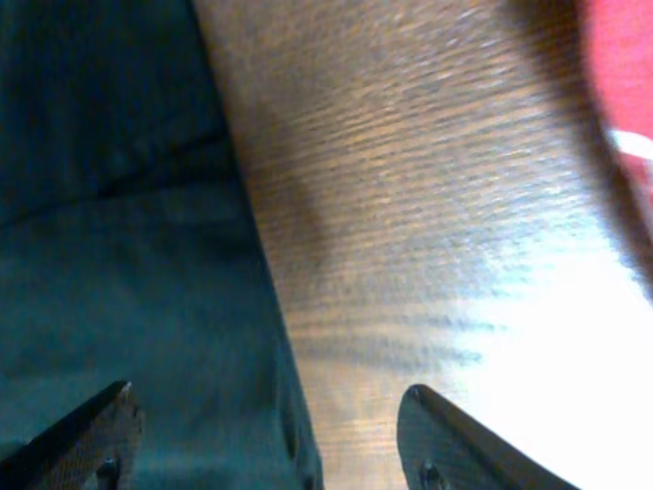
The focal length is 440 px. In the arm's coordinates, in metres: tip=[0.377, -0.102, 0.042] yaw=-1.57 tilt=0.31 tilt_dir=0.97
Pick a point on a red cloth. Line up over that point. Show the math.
Red cloth: at (645, 33)
Where the gripper would land: (308, 314)
Gap right in the picture ≈ 0.067 m
Gap up in the picture ≈ 0.076 m
Picture right, in the arm's axes = (cos(yaw), sin(yaw)) = (cos(-1.57), sin(-1.57)) = (0.001, -1.000)
Picture up, in the arm's axes = (-sin(yaw), cos(yaw)) = (1.000, 0.001)
Move = gap right × picture right + gap up × picture up = 0.067 × (0.001, -1.000) + 0.076 × (1.000, 0.001) = (0.076, -0.067) m
Target = tip + move = (0.377, -0.102) + (0.076, -0.067) = (0.453, -0.169) m
Distance to move = √(0.076² + (-0.067)²) = 0.101 m
Lined up before the move (within 0.02 m)? 0.101 ≥ 0.02, so no
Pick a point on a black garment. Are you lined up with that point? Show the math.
Black garment: at (52, 272)
Where the gripper would land: (308, 314)
Gap right in the picture ≈ -0.096 m
Gap up in the picture ≈ 0.006 m
Picture right, in the arm's axes = (cos(yaw), sin(yaw)) = (cos(-1.57), sin(-1.57)) = (0.001, -1.000)
Picture up, in the arm's axes = (-sin(yaw), cos(yaw)) = (1.000, 0.001)
Move = gap right × picture right + gap up × picture up = -0.096 × (0.001, -1.000) + 0.006 × (1.000, 0.001) = (0.006, 0.096) m
Target = tip + move = (0.377, -0.102) + (0.006, 0.096) = (0.383, -0.006) m
Distance to move = √(0.006² + 0.096²) = 0.096 m
Lined up (within 0.02 m)? 0.096 ≥ 0.02, so no
